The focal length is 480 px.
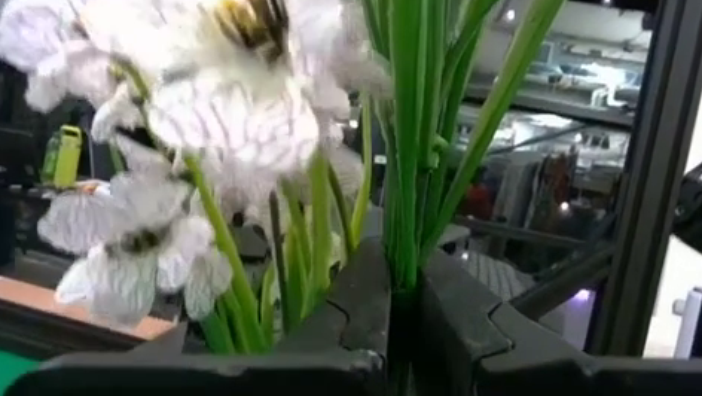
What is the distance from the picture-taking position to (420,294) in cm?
8.6

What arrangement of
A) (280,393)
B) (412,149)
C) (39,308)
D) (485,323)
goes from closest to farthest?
1. (280,393)
2. (485,323)
3. (412,149)
4. (39,308)

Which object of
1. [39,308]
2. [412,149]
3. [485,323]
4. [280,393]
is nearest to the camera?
[280,393]

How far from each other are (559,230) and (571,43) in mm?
1199

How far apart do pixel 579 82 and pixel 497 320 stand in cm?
338.7

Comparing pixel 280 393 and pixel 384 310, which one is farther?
pixel 384 310

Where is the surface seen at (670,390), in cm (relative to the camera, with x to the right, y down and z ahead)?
(2.3, 1.4, 3.5)

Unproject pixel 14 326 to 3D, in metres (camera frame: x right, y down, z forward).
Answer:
(-0.369, 0.140, 0.527)

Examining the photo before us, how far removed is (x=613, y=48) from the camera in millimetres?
2986

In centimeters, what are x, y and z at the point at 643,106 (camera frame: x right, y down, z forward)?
(25.0, -7.8, 40.5)

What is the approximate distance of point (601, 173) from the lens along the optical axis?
3008 mm

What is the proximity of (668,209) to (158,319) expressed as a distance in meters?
0.578

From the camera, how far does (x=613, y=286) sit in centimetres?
40.4

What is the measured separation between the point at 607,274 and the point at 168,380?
17.41 inches

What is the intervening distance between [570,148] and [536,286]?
2928mm

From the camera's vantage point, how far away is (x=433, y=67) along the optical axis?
0.086 m

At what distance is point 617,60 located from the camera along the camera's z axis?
2980 millimetres

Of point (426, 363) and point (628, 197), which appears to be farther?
point (628, 197)

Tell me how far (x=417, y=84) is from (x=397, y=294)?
0.125ft

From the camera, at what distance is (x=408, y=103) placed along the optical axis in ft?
0.286

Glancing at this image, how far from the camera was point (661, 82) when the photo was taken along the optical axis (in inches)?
15.49

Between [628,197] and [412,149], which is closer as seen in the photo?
[412,149]

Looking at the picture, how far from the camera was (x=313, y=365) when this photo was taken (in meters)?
0.036
